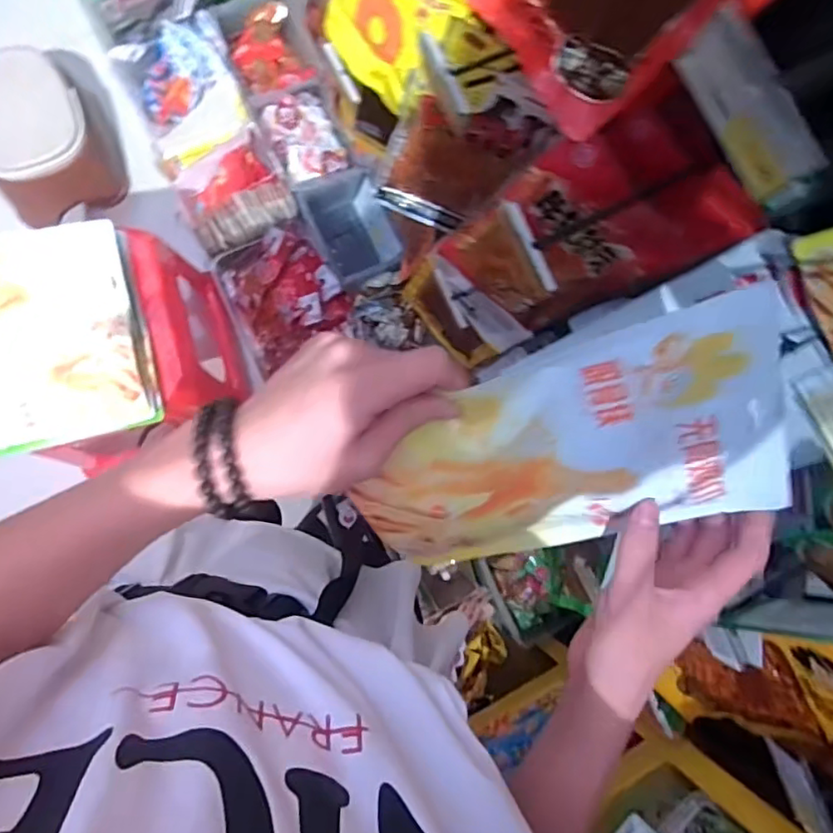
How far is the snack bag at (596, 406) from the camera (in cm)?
34.4
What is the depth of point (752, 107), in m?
0.272
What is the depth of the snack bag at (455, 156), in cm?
68.4
